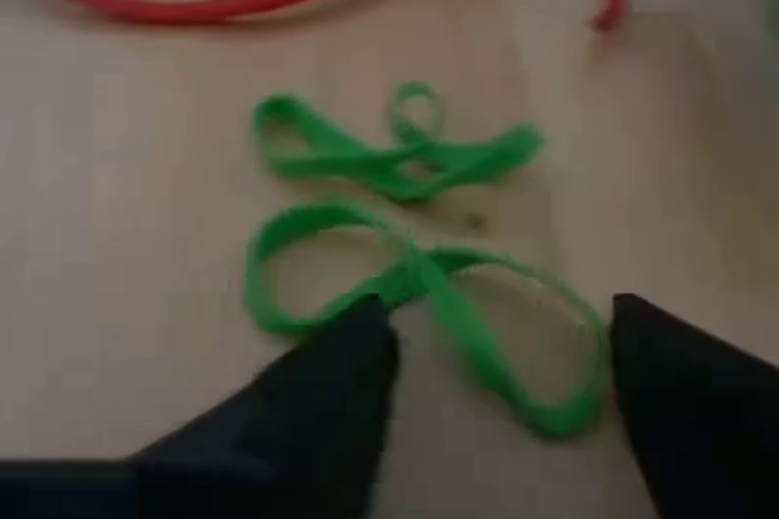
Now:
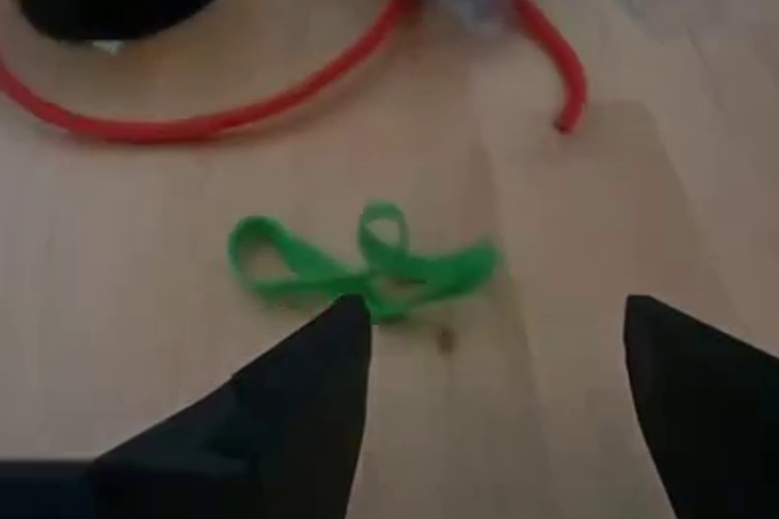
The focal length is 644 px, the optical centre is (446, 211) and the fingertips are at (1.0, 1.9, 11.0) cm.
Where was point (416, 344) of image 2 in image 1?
[445, 224]
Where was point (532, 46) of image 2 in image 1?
out of view
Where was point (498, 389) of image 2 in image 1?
[531, 272]
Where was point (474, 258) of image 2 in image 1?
[508, 147]
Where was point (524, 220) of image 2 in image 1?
[561, 112]
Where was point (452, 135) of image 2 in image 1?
[488, 29]
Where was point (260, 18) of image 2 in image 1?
out of view
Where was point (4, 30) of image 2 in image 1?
out of view
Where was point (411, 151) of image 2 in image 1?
[444, 41]
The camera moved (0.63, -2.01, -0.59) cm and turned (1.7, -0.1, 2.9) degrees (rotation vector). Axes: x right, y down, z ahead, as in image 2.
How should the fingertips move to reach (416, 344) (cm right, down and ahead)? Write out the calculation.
In image 1: (445, 224)
Lens distortion: small
With the camera's turn undone = (445, 224) rotated by (-1.7, 0.1, -2.9) degrees = (447, 243)
Shift in y = 243 − 344 = -101 px
Pixels from centre = 243 − 211 = 32 px
Depth = (focal length × move down − pixels from centre × move ahead) ÷ shift = (644 × (-2.01) − 32 × (-0.59)) ÷ (-101) = (-1294.44 − (-18.88)) ÷ (-101) = -1275.56 ÷ (-101) = 12.6 cm
Right of the camera = (x − centre x) × depth ÷ focal length = (416 − 446) × 12.6 ÷ 644 = -0.6 cm
Down from the camera = (y − centre y) × depth ÷ focal length = (344 − 211) × 12.6 ÷ 644 = 2.6 cm
From the fingertips = (right, down, depth) − fingertips = (-0.6, 2.6, 12.6) − (1.0, 1.9, 11.0) = (-1.6, 0.7, 1.6) cm
If I closed now, would that point be between the fingertips? maybe
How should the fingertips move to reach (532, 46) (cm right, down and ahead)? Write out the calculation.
In image 1: out of view, so can't triangulate
Depth by eye ≈ 17.7 cm
Right of the camera = (x − centre x) × depth ÷ focal length = (532 − 446) × 17.7 ÷ 644 = 2.4 cm
Down from the camera = (y − centre y) × depth ÷ focal length = (46 − 211) × 17.7 ÷ 644 = -4.5 cm
From the fingertips = (right, down, depth) − fingertips = (2.4, -4.5, 17.7) − (1.0, 1.9, 11.0) = (1.4, -6.4, 6.7) cm
If I closed now, would that point be between the fingertips? no
